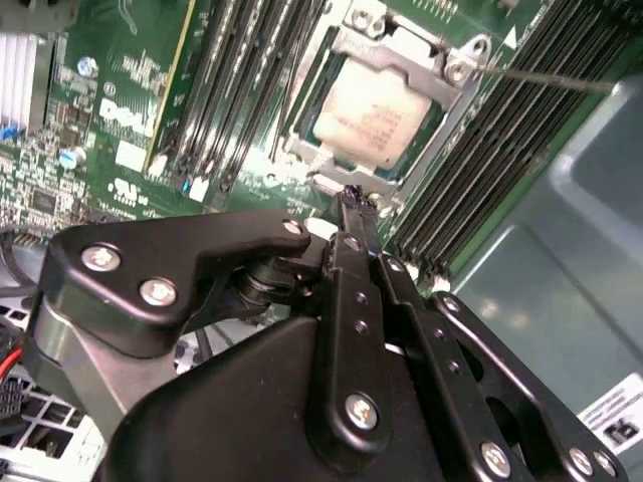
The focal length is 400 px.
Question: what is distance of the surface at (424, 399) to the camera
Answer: The surface at (424, 399) sits about 8.1 cm away.

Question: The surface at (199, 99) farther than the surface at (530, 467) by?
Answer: The surface at (199, 99) is farther by 9.0 cm.

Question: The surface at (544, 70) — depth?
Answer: 17.0 cm from the camera.

